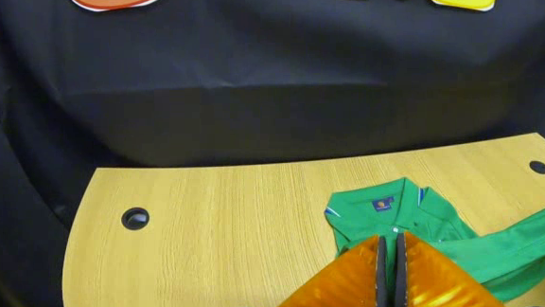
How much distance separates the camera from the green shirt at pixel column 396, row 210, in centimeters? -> The camera is 45.5 centimeters from the green shirt at pixel column 396, row 210.
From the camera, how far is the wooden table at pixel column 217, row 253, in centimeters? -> It's 44.5 centimeters away.
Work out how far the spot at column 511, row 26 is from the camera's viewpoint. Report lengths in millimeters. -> 389 millimeters.
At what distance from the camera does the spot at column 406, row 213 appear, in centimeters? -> Approximately 44.1 centimeters.
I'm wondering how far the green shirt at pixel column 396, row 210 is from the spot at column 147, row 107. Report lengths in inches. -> The distance is about 18.6 inches.
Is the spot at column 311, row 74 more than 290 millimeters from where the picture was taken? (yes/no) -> yes
